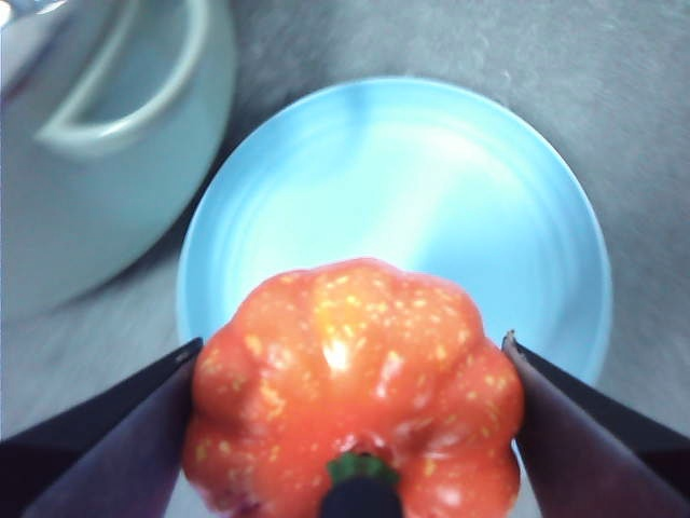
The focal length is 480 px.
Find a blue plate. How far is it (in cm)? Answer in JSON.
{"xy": [417, 175], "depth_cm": 26.3}
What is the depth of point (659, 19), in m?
0.268
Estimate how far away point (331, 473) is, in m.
0.092
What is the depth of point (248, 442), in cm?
9.8
